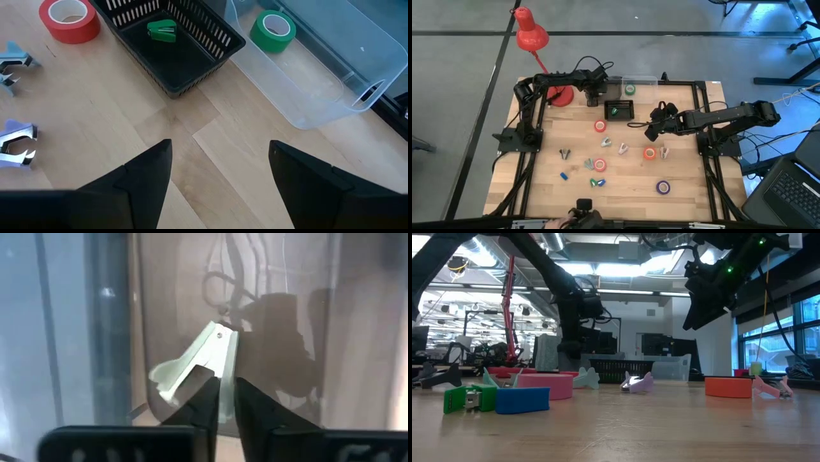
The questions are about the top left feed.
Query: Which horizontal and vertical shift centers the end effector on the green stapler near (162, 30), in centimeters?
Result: 6.6 left, 6.4 up
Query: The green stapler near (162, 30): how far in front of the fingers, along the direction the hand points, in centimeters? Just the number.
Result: 20.3
